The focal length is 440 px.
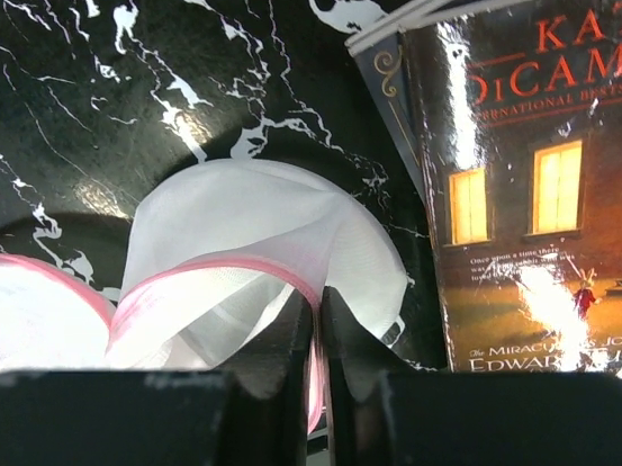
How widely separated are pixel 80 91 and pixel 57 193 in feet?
0.207

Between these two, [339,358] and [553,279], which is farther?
[553,279]

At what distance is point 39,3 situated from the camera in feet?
0.652

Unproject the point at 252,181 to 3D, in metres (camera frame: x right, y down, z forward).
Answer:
(-0.028, -0.025, 0.215)

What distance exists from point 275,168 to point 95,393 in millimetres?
193

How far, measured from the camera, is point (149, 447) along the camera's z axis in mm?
32

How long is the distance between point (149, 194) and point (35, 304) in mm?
105

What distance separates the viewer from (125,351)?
204 mm

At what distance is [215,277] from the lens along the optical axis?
0.177m

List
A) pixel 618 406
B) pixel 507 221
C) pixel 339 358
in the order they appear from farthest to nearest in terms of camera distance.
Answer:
pixel 507 221 > pixel 339 358 > pixel 618 406

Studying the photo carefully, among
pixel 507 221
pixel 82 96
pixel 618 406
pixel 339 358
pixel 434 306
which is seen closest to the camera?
pixel 618 406

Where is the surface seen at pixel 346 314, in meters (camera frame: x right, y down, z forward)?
(0.010, 0.022, 0.117)

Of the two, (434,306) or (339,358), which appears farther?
(434,306)

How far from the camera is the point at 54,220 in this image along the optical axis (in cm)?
25.9

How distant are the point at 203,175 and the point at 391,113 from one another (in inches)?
3.99

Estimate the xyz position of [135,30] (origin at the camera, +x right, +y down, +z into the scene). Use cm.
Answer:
(-8.0, -9.2, 20.3)

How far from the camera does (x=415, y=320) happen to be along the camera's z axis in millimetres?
290

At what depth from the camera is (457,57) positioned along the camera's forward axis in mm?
154

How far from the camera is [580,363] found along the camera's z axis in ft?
0.740

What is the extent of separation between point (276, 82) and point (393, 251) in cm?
9.9

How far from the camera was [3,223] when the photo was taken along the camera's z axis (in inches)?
10.33

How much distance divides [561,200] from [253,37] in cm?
15.2
